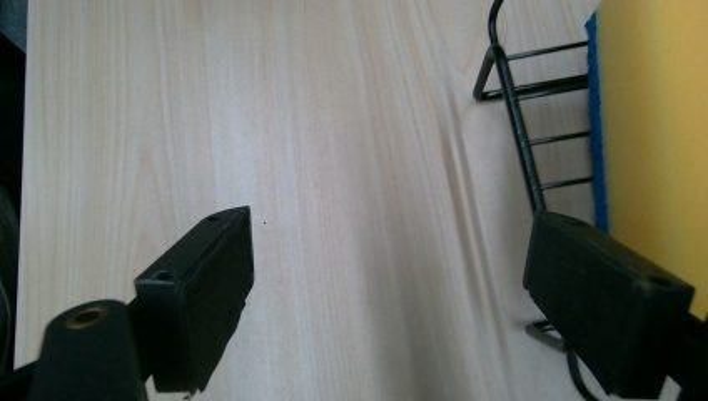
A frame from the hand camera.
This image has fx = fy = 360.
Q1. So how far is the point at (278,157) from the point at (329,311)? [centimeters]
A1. about 7.8 centimeters

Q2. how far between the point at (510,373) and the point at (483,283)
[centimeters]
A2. about 3.8 centimeters

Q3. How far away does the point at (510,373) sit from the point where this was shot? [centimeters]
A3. about 15.0 centimeters

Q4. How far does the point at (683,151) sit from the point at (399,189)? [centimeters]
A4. about 10.0 centimeters

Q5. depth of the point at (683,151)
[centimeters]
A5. about 9.3 centimeters

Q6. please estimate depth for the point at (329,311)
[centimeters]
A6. about 16.3 centimeters

